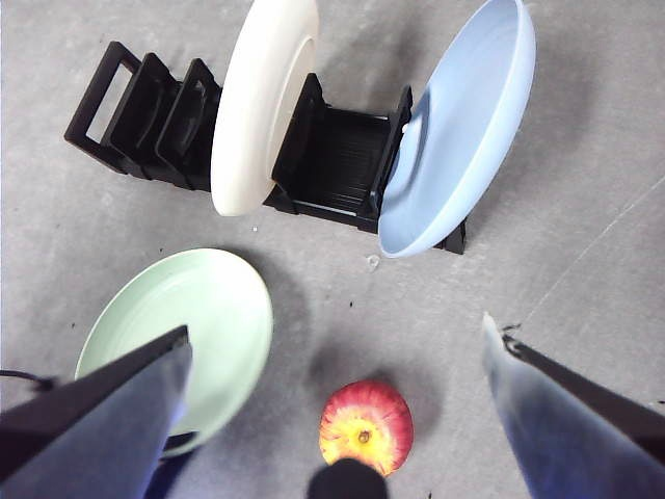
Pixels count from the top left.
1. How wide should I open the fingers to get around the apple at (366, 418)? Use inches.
2.6 in.
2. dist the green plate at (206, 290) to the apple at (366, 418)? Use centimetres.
21.5 cm.
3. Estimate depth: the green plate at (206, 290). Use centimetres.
46.5 cm.
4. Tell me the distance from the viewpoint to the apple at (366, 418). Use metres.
0.334 m.
